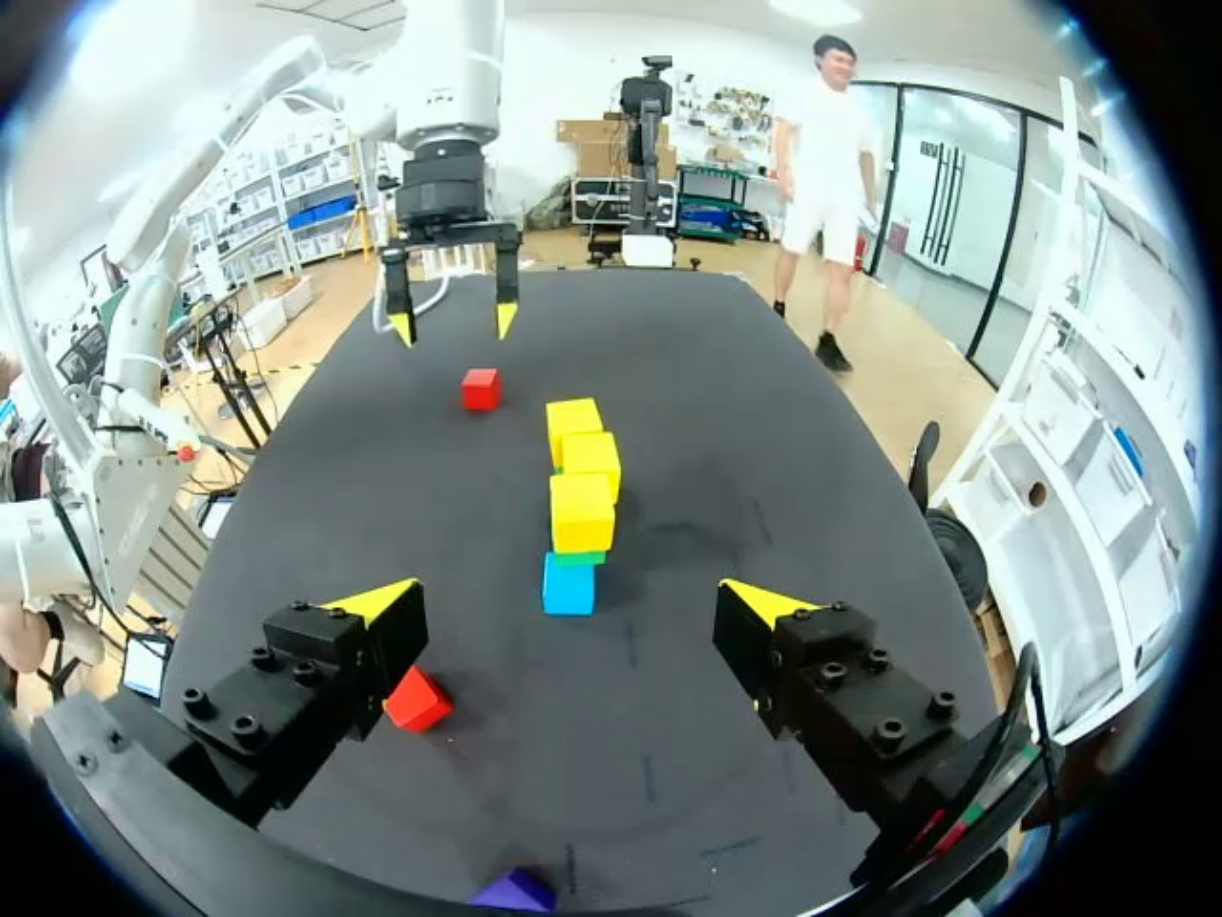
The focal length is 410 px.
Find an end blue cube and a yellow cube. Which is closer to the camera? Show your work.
End blue cube: at (566, 583), depth ≈ 22.9 cm
Yellow cube: at (583, 511), depth ≈ 19.3 cm
Comparison: 19.3 < 22.9
Closer: yellow cube
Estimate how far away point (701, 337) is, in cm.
49.7
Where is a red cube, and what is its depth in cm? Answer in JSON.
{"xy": [417, 705], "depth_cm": 16.7}
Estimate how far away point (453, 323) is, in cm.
52.9
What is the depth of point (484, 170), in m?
0.276
